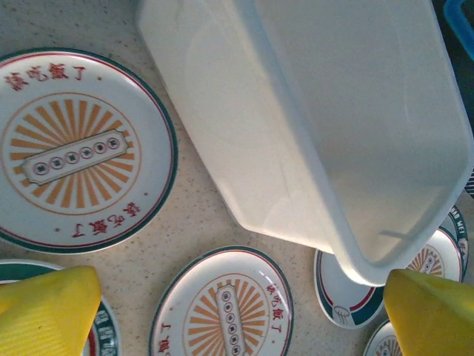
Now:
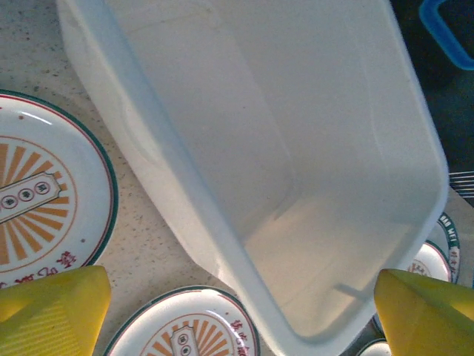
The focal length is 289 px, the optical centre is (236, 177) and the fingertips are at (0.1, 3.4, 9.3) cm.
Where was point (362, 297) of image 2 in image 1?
[409, 238]
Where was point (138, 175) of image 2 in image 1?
[195, 140]
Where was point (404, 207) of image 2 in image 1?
[434, 173]
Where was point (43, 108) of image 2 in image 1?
[119, 72]
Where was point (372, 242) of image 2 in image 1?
[408, 201]
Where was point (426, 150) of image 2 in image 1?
[456, 123]
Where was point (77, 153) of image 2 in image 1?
[144, 114]
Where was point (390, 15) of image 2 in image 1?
[430, 6]
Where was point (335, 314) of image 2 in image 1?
[386, 250]
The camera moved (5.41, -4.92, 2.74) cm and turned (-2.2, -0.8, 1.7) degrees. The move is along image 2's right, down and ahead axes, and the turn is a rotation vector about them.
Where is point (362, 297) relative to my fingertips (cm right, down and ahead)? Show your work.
In image 1: (409, 238)
Lens distortion: small
With the camera's turn undone = (409, 238) rotated by (2.2, 0.8, -1.7) degrees = (415, 222)
Parallax in y = 222 - 297 = -75 px
Pixels from centre = 222 - 177 = 45 px
Depth = (focal length · move down - pixels from centre · move ahead) / parallax = (289 · (-4.92) - 45 · 2.74) / (-75) = (-1421.88 - 123.3) / (-75) = -1545.18 / (-75) = 20.6 cm
Right of the camera = (x - centre x) · depth / focal length = (362 - 236) · 20.6 / 289 = 9.0 cm
Down from the camera = (y - centre y) · depth / focal length = (297 - 177) · 20.6 / 289 = 8.6 cm
Offset = (right, down, depth) - fingertips = (9.0, 8.6, 20.6) - (0.1, 3.4, 9.3) = (8.9, 5.2, 11.3) cm
If I closed now, would that point be between the fingertips? no
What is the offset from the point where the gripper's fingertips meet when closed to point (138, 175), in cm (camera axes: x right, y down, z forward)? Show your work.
In image 1: (195, 140)
Lens distortion: small
With the camera's turn undone = (195, 140) rotated by (2.2, 0.8, -1.7) degrees = (198, 130)
Parallax in x = 198 - 138 = 60 px
Pixels from centre = 198 - 236 = -38 px
Depth = (focal length · move right - pixels from centre · move ahead) / parallax = (289 · 5.41 - (-38) · 2.74) / 60 = (1563.49 - (-104.12)) / 60 = 1667.61 / 60 = 27.8 cm
Right of the camera = (x - centre x) · depth / focal length = (138 - 236) · 27.8 / 289 = -9.4 cm
Down from the camera = (y - centre y) · depth / focal length = (175 - 177) · 27.8 / 289 = -0.2 cm
Offset = (right, down, depth) - fingertips = (-9.4, -0.2, 27.8) - (0.1, 3.4, 9.3) = (-9.5, -3.6, 18.5) cm
If I closed now, would that point be between the fingertips? no
